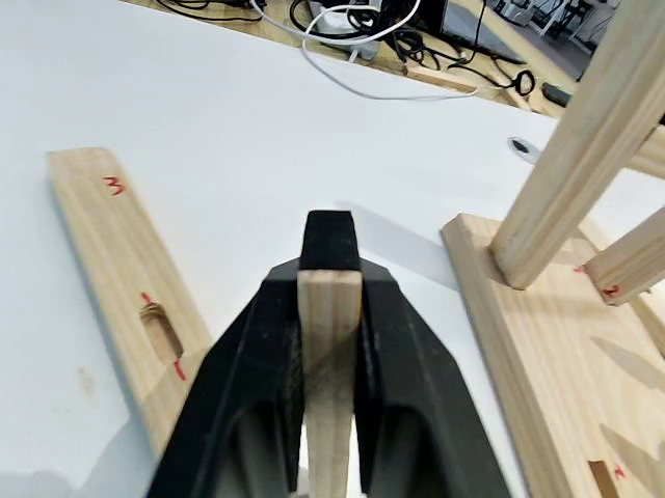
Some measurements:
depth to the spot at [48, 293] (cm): 16.0
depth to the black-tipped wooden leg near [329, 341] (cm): 6.9
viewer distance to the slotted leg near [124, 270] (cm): 16.0
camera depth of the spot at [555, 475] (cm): 15.5
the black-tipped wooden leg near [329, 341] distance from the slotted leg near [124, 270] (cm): 14.0
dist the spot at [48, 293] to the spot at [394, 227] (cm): 23.0
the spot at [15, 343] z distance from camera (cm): 14.3
